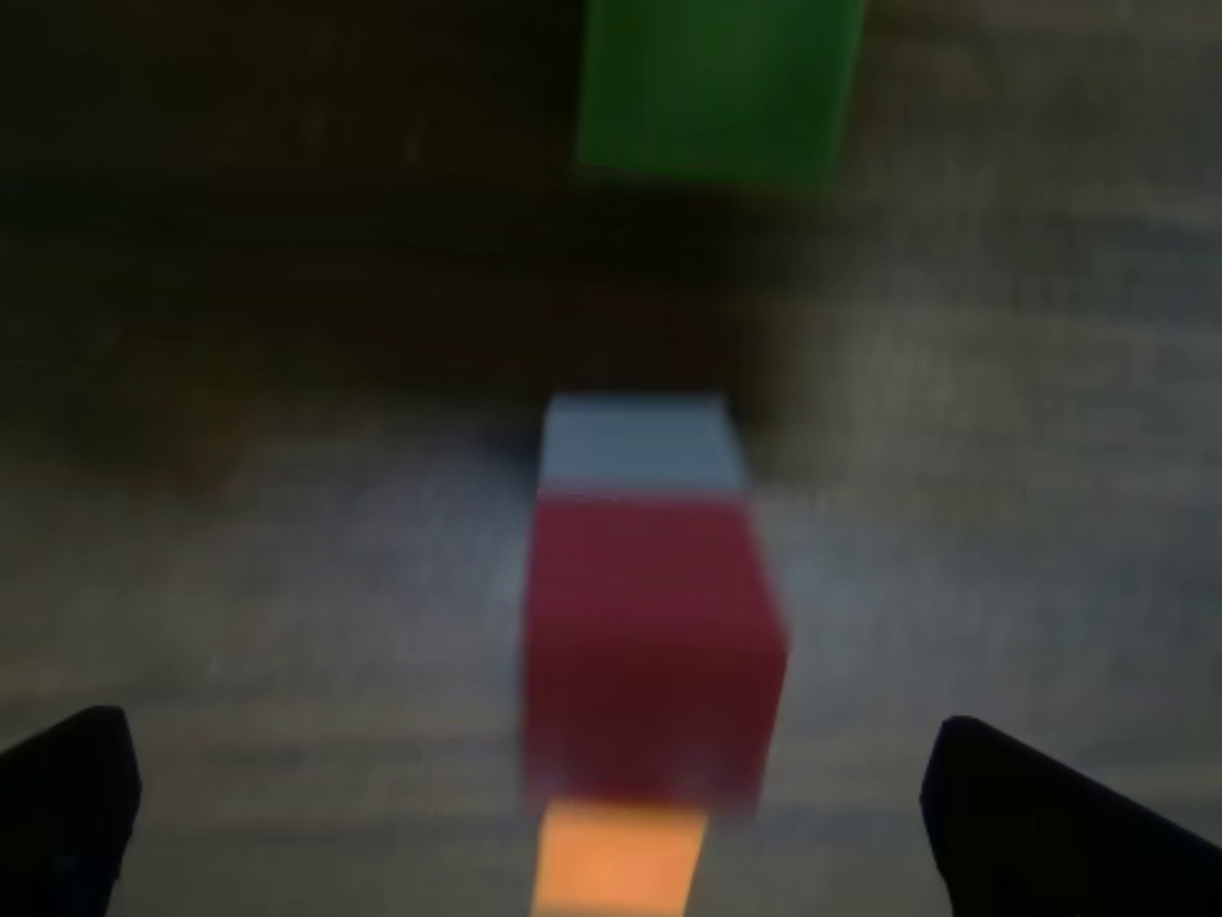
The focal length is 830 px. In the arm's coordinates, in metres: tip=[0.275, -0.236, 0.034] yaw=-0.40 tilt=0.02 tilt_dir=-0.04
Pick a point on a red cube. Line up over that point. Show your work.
Red cube: pixel (653, 640)
Spot straight below the gripper: (533, 558)
Gap right in the picture ~ 0.013 m
Gap up in the picture ~ 0.025 m (measured parallel to the ground, though from here the point appears below the landing spot)
Picture right, in the arm's axes = (cos(yaw), sin(yaw)) = (cos(-0.40), sin(-0.40)) = (0.921, -0.389)
Picture up, in the arm's axes = (-sin(yaw), cos(yaw)) = (0.389, 0.921)
Move = gap right * picture right + gap up * picture up = 0.013 * (0.921, -0.389) + 0.025 * (0.389, 0.921) = (0.022, 0.018) m
Goal = tip + move = (0.275, -0.236) + (0.022, 0.018) = (0.297, -0.218) m
Distance to move = sqrt(0.022**2 + 0.018**2) = 0.028 m
Already lined up (within 0.02 m)? 0.028 >= 0.02, so no
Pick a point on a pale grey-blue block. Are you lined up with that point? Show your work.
Pale grey-blue block: pixel (640, 441)
Spot straight below the gripper: (533, 558)
Gap right in the picture ~ 0.014 m
Gap up in the picture ~ 0.028 m
Picture right, in the arm's axes = (cos(yaw), sin(yaw)) = (cos(-0.40), sin(-0.40)) = (0.921, -0.389)
Picture up, in the arm's axes = (-sin(yaw), cos(yaw)) = (0.389, 0.921)
Move = gap right * picture right + gap up * picture up = 0.014 * (0.921, -0.389) + 0.028 * (0.389, 0.921) = (0.024, 0.020) m
Goal = tip + move = (0.275, -0.236) + (0.024, 0.020) = (0.299, -0.216) m
Distance to move = sqrt(0.024**2 + 0.020**2) = 0.031 m
Lined up (within 0.02 m)? 0.031 >= 0.02, so no
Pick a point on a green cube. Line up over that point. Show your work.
Green cube: pixel (716, 90)
Spot straight below the gripper: (533, 558)
Gap right in the picture ~ 0.019 m
Gap up in the picture ~ 0.071 m
Picture right, in the arm's axes = (cos(yaw), sin(yaw)) = (cos(-0.40), sin(-0.40)) = (0.921, -0.389)
Picture up, in the arm's axes = (-sin(yaw), cos(yaw)) = (0.389, 0.921)
Move = gap right * picture right + gap up * picture up = 0.019 * (0.921, -0.389) + 0.071 * (0.389, 0.921) = (0.045, 0.058) m
Goal = tip + move = (0.275, -0.236) + (0.045, 0.058) = (0.320, -0.178) m
Distance to move = sqrt(0.045**2 + 0.058**2) = 0.073 m
Already lined up (within 0.02 m)? 0.073 >= 0.02, so no
